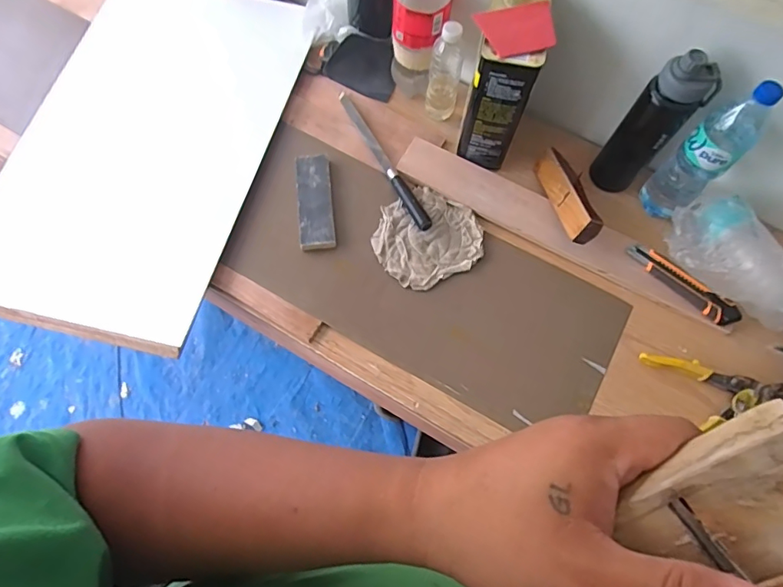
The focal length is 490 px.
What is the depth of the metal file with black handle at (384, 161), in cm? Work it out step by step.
Opposite edges: (339, 96), (428, 229)
Real span ≈ 28.4 cm
Span in pixels = √((428 − 339)² + (229 − 96)²) = 160 px
Depth = focal length × real span / span in pixels = 490 × 28.4 / 160 = 87.0 cm
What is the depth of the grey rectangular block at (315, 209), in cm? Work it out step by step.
Opposite edges: (310, 155), (318, 250)
Real span ≈ 16.1 cm
Span in pixels = √((318 − 310)² + (250 − 155)²) = 95 px
Depth = focal length × real span / span in pixels = 490 × 16.1 / 95 = 83.0 cm
